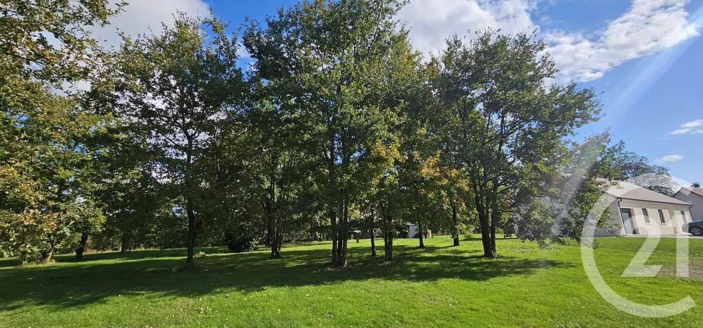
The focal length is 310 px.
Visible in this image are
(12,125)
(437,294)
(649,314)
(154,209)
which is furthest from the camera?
(154,209)

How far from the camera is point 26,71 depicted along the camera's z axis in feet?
26.8

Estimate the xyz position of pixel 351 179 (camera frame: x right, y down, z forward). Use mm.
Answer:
(-13, 695, 13742)

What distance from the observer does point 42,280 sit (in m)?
13.2

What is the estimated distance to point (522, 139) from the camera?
16.5m

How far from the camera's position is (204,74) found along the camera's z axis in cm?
1559

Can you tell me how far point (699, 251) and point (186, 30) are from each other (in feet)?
95.0

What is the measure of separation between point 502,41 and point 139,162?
19428 millimetres

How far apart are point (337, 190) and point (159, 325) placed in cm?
812

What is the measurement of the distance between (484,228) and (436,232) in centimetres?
269

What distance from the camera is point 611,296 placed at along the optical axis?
26.9ft

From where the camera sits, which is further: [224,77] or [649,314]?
[224,77]

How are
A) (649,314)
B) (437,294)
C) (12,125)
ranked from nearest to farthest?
1. (649,314)
2. (437,294)
3. (12,125)

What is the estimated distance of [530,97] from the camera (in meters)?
16.3

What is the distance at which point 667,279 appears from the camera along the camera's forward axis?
9.78 metres

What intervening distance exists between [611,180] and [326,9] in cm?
1795

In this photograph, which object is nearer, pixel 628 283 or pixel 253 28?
pixel 628 283

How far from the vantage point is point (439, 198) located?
49.9 ft

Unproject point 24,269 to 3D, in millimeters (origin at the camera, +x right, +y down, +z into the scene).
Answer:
(-18584, 6017, 17469)

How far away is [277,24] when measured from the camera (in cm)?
1658

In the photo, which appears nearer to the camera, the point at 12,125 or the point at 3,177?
the point at 3,177

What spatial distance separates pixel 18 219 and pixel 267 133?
9323 millimetres

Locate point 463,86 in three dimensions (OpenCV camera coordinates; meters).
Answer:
(6.40, -4.42, 17.61)
